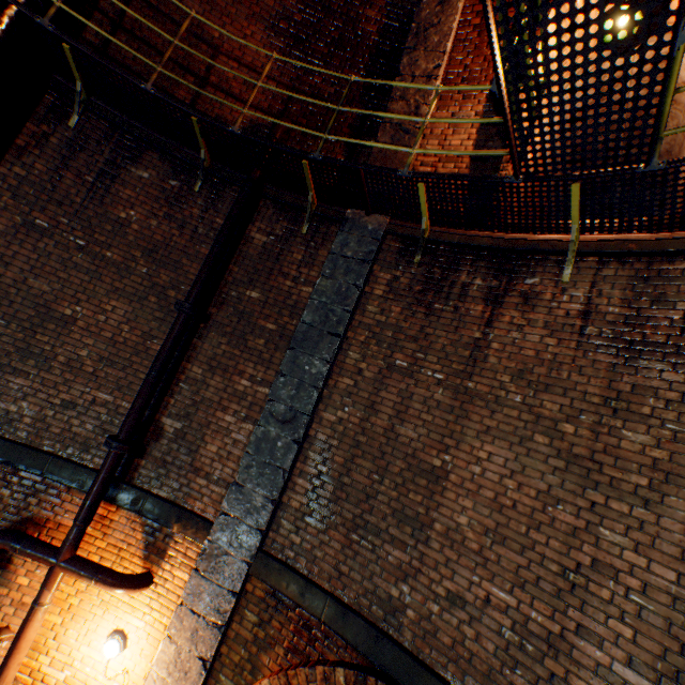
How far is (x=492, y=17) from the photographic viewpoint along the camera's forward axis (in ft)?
7.87

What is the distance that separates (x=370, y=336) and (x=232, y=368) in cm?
210

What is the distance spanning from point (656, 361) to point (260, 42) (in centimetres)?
718

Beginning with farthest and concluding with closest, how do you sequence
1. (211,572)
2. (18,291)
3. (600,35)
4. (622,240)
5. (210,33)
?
(210,33) → (18,291) → (211,572) → (622,240) → (600,35)

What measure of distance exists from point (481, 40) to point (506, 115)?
134 inches

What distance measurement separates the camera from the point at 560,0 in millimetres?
2186

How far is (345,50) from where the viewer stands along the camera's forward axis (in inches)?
224

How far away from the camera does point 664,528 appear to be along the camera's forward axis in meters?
2.84

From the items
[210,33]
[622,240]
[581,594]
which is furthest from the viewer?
[210,33]

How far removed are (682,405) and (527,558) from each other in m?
1.99

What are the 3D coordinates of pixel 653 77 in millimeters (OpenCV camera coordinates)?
(2156, -1837, 2375)

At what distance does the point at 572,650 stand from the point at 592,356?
265cm

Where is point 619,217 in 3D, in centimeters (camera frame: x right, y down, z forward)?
(289, -130, 358)

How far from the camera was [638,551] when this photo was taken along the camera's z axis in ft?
9.46

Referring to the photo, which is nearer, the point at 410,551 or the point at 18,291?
the point at 410,551

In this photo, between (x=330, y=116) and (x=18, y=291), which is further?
(x=330, y=116)

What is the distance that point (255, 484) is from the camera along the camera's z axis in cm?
446

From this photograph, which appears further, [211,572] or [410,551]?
[211,572]

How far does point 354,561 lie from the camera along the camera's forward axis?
404 centimetres

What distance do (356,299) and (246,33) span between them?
4.87 m

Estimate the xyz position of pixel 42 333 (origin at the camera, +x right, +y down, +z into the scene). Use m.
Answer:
(-4.24, -0.13, 4.83)

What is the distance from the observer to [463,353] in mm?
4328

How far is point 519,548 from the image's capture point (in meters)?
3.37
